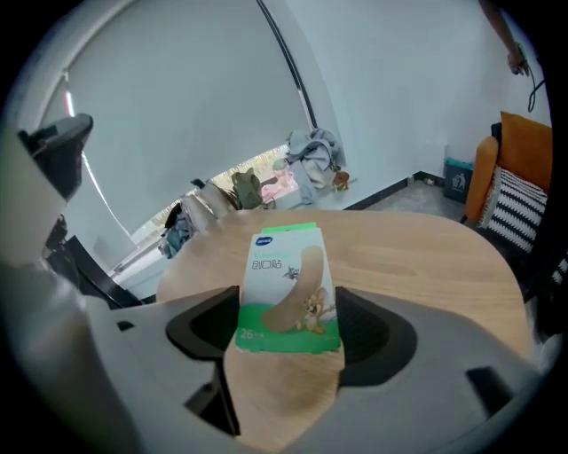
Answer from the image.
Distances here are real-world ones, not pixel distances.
From point [271, 223] to point [172, 272] it is 44 centimetres.
From the look of it, point [223, 276] is 31 centimetres from the camera.
From the viewpoint of this photo, point [385, 221] is 25 centimetres away.
From the viewpoint of this photo, point [263, 219] is 47 centimetres away.
The range from the camera to point [219, 217] is 72 centimetres.
